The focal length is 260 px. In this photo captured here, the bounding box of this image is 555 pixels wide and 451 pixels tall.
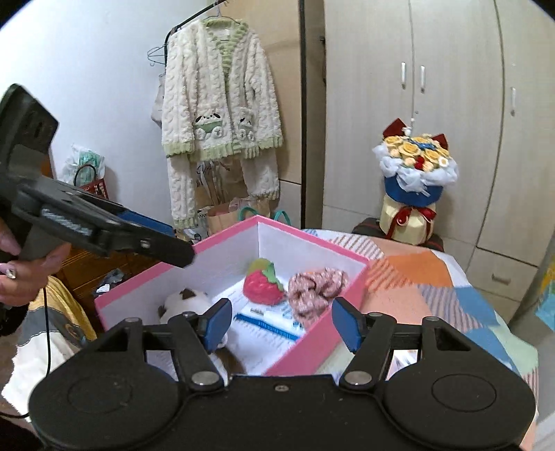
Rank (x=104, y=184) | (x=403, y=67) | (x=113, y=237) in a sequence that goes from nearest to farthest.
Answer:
1. (x=113, y=237)
2. (x=403, y=67)
3. (x=104, y=184)

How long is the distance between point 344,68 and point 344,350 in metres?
0.979

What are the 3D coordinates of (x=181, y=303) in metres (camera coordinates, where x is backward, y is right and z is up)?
(-0.304, -0.125, -0.074)

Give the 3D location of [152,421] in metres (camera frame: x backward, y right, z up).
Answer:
(-0.039, -0.026, -0.036)

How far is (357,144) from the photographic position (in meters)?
0.946

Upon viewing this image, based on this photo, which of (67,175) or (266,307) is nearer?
(266,307)

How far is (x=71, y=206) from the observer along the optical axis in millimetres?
109

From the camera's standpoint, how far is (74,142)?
98.5 cm

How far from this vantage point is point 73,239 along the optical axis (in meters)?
0.107

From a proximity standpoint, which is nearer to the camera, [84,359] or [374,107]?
[84,359]

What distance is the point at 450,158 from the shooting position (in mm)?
626

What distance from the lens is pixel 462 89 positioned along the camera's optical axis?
61.2cm

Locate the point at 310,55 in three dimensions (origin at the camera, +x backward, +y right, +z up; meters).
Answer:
(-1.000, 0.144, 0.915)

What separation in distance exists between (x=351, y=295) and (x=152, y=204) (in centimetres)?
155.8

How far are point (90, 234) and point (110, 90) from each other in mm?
1507

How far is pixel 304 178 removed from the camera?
910 millimetres

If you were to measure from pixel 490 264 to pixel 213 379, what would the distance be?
3.842 ft

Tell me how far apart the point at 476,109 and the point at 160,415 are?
41.20 inches

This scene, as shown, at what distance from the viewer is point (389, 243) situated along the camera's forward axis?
0.575m

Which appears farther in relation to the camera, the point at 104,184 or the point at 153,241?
the point at 104,184

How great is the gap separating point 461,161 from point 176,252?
38.51 inches

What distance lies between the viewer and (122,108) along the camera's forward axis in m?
1.128

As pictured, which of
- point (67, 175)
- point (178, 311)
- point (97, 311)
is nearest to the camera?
point (97, 311)
